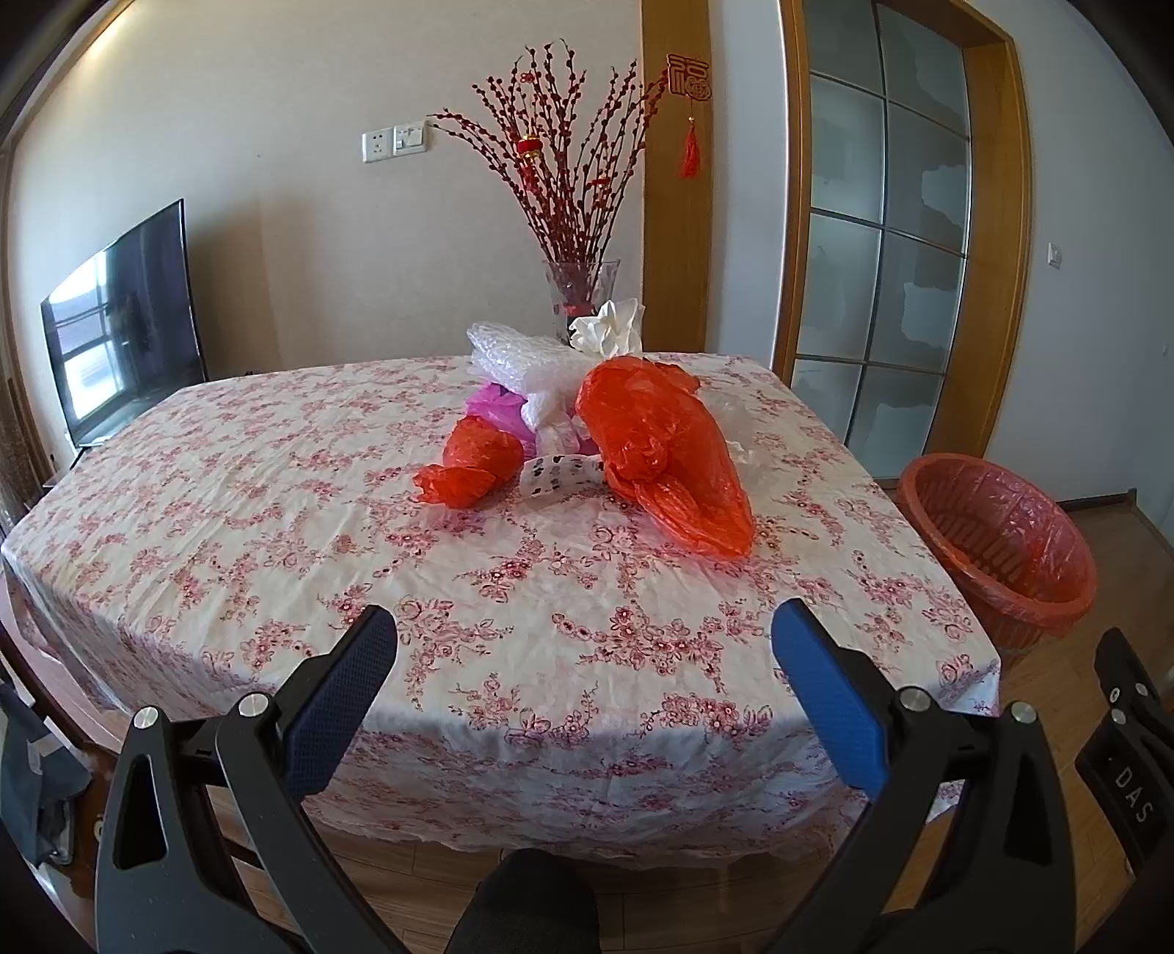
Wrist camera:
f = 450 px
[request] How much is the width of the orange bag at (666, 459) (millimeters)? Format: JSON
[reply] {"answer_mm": 90}
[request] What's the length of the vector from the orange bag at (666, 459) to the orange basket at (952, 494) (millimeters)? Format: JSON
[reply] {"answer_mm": 441}
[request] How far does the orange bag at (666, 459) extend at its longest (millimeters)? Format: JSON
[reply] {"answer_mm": 147}
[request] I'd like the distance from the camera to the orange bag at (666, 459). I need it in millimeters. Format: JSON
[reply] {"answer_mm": 314}
